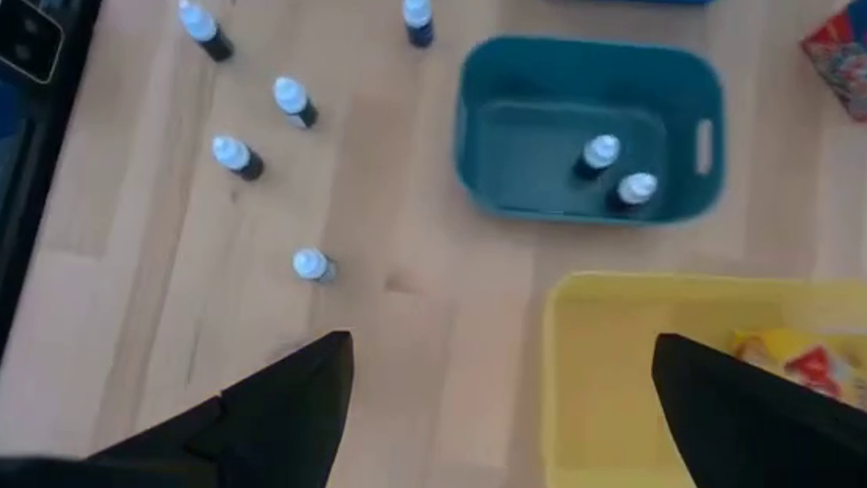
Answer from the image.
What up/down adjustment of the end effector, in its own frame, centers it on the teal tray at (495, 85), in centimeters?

up: 5.1cm

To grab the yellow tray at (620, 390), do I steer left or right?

right

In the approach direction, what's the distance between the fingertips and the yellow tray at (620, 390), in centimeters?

18.5cm

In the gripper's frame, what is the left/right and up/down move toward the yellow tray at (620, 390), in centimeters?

right: 9.3cm, down: 13.3cm

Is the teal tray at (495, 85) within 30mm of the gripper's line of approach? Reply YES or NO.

NO

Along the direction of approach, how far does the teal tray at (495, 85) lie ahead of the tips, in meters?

0.260m

